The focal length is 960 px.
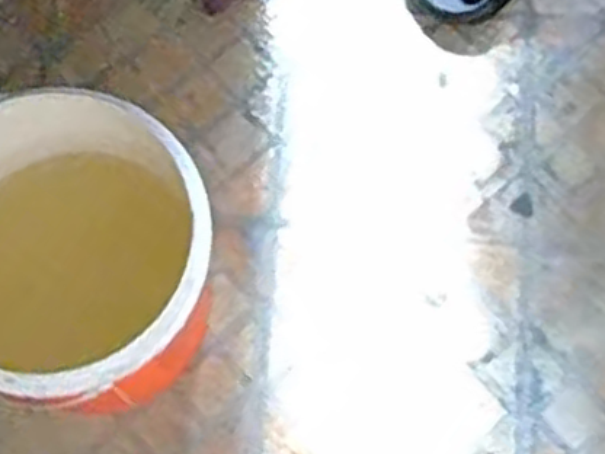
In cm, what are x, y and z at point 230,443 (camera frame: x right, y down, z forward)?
(-5.5, 16.4, 72.5)

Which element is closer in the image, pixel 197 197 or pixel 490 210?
pixel 197 197

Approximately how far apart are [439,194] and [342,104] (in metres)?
0.111

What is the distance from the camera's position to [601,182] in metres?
0.800

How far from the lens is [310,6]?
0.838m

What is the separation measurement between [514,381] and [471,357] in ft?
0.120

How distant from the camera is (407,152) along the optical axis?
0.808 metres

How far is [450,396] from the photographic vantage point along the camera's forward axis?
0.748 meters

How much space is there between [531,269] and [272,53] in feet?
0.916

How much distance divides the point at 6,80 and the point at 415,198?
353mm

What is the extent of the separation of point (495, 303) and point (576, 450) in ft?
0.413

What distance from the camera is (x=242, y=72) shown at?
0.812m

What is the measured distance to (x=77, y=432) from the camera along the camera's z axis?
717 millimetres

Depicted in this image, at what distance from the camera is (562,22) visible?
0.844 meters

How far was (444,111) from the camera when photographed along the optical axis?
2.685ft

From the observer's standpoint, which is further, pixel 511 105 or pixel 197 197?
pixel 511 105

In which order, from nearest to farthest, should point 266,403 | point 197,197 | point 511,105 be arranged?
point 197,197, point 266,403, point 511,105

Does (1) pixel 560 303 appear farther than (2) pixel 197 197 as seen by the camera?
Yes

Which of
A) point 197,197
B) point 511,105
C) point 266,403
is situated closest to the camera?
point 197,197

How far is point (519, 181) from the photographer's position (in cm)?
80.1

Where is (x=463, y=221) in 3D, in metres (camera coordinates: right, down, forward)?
(0.131, -0.004, 0.795)

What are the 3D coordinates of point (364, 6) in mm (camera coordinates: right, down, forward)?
(53, -191, 841)

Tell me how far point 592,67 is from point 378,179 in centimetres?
20.8
